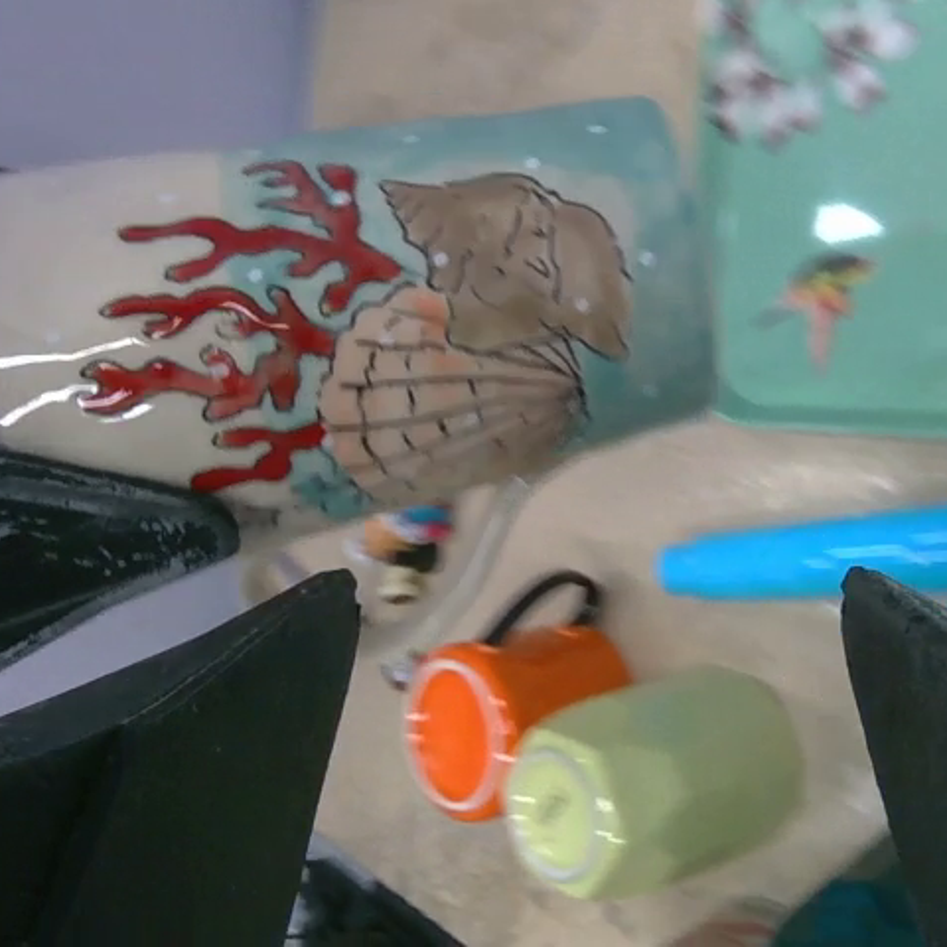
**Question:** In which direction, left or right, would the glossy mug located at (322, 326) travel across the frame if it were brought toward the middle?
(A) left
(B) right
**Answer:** B

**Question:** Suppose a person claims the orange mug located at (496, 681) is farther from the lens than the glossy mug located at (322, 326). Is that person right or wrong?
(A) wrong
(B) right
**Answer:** B

